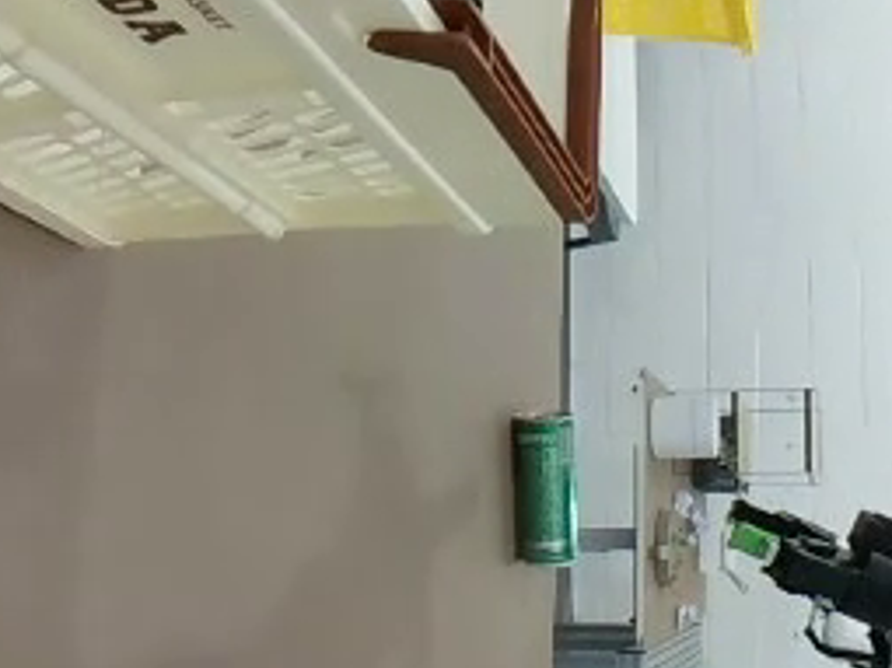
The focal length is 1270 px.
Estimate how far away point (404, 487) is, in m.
0.823
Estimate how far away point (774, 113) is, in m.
4.491
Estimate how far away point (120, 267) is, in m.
0.512
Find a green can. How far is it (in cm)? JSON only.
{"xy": [540, 438], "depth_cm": 110.0}
